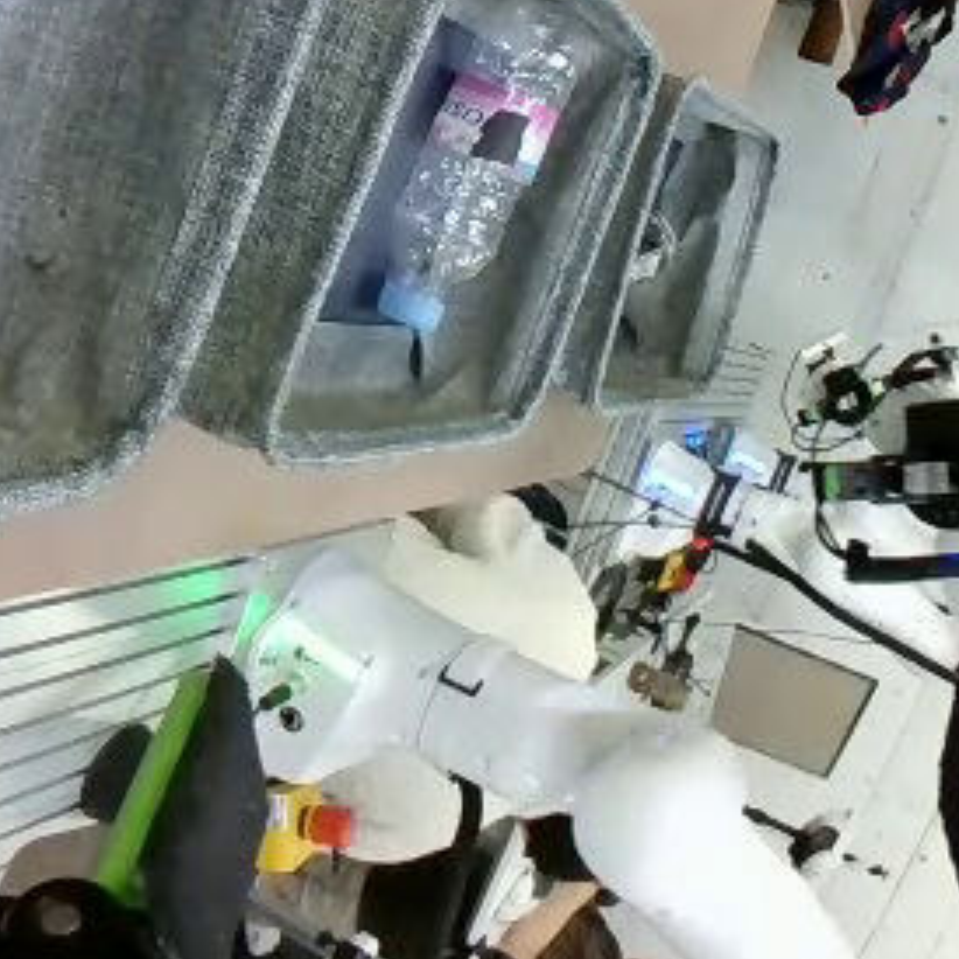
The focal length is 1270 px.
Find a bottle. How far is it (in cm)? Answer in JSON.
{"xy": [498, 117], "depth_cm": 58.0}
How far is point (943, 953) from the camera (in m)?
3.41
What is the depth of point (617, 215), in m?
0.75
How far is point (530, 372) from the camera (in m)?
0.68
